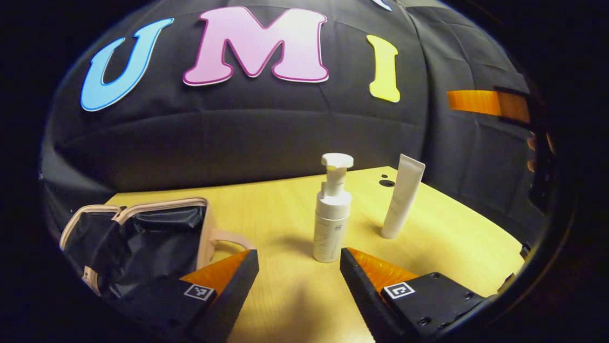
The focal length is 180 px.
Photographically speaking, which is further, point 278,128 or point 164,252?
point 278,128

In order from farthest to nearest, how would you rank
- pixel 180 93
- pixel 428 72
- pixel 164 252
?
pixel 428 72, pixel 180 93, pixel 164 252

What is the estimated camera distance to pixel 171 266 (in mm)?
181

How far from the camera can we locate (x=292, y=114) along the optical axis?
1.436 ft

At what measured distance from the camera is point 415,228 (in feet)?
1.049

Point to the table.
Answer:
(277, 310)

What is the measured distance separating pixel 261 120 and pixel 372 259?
0.410m

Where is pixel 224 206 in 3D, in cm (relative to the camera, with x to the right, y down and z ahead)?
(-19.7, 9.8, 39.5)

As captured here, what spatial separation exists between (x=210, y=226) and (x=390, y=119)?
66.3 cm

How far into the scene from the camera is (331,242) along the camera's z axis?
223 millimetres

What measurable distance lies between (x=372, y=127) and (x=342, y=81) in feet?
0.693

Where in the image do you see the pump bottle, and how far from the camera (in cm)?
[332,213], 20.2 cm

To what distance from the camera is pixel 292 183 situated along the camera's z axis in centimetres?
52.1

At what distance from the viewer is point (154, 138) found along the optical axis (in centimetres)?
31.7

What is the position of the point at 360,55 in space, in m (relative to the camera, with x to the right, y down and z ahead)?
(0.178, -0.415, 0.416)

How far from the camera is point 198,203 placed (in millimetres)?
291

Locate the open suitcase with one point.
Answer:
(142, 240)

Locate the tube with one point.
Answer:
(402, 197)

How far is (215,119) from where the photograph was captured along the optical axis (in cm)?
36.7

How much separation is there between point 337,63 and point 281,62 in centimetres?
16.7

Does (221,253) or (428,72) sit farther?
(428,72)
